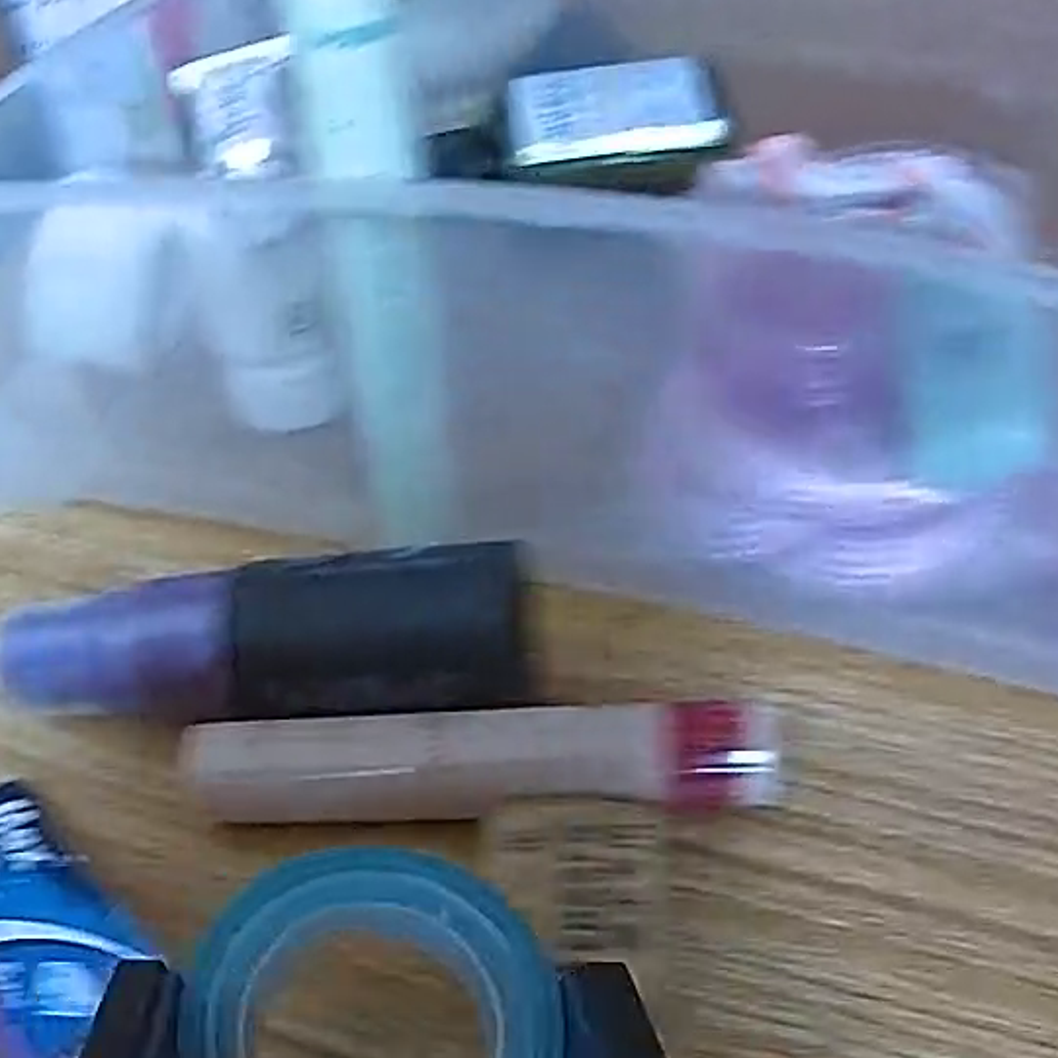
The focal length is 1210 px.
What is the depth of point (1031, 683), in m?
0.170
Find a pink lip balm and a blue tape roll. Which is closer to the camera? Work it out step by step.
Pink lip balm: pixel (388, 769), depth ≈ 16.6 cm
Blue tape roll: pixel (421, 902), depth ≈ 11.9 cm
Compare the depths: 11.9 < 16.6
Closer to the camera: blue tape roll
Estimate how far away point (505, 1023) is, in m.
0.114
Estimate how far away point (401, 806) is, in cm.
16.8
